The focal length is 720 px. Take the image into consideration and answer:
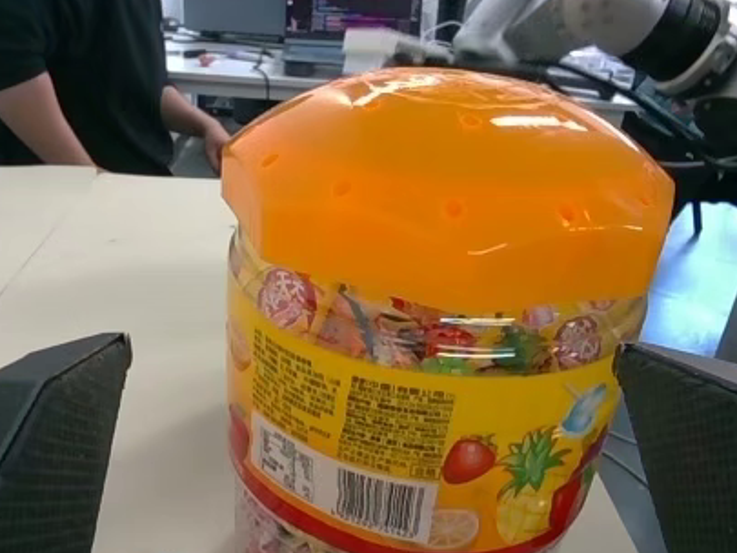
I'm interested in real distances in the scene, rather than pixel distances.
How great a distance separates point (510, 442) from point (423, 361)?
3.7cm

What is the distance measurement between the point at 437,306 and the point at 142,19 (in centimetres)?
112.1

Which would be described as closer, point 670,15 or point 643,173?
point 643,173

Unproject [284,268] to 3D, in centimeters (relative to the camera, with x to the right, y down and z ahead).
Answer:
(-2.3, -0.2, 19.1)

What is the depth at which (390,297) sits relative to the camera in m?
0.179

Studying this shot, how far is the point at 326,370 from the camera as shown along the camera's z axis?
0.195 metres

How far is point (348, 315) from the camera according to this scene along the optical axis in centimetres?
18.6

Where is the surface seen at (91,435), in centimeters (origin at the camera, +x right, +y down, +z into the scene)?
(-3.4, 1.9, 8.4)

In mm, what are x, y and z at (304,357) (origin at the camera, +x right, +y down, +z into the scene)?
(-18, 22, 198)

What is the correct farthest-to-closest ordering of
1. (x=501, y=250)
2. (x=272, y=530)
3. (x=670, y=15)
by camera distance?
(x=670, y=15)
(x=272, y=530)
(x=501, y=250)

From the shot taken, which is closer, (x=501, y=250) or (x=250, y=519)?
(x=501, y=250)

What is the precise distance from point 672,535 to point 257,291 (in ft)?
0.451

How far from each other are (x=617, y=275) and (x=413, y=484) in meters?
0.079

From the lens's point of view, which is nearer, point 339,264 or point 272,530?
point 339,264

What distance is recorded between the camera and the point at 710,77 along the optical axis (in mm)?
460

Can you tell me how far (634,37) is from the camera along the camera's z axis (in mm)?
443

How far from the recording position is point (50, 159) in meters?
1.031

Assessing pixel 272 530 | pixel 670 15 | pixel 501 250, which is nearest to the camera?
pixel 501 250

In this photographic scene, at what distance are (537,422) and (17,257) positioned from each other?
50.6 cm

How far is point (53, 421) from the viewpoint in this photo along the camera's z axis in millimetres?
72

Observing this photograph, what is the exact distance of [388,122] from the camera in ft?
0.625

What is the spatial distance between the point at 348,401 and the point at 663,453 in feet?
0.369

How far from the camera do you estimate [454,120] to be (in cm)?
19.0
